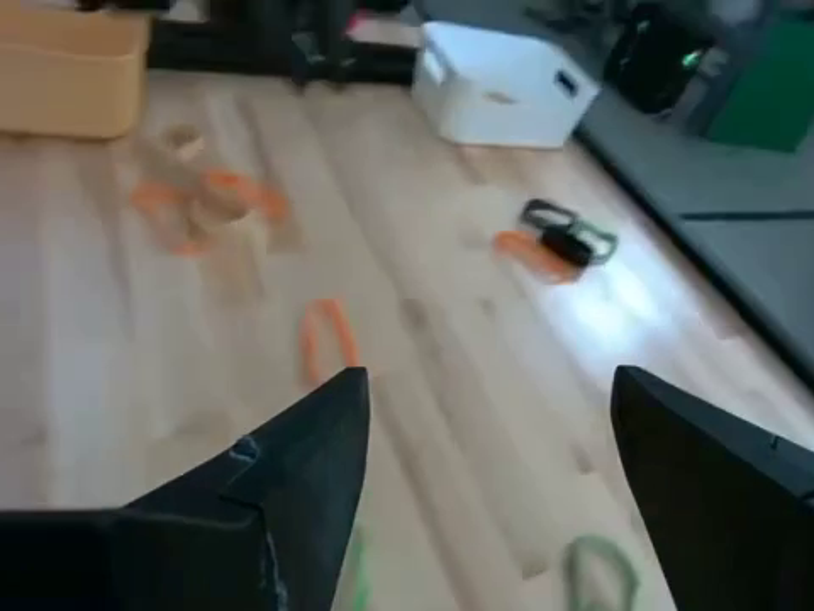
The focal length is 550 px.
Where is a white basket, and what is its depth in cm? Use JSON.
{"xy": [509, 82], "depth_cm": 72.1}
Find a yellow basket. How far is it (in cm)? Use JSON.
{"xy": [22, 68], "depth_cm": 39.3}
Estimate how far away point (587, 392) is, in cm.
42.8
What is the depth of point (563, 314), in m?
0.483
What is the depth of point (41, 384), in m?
0.308
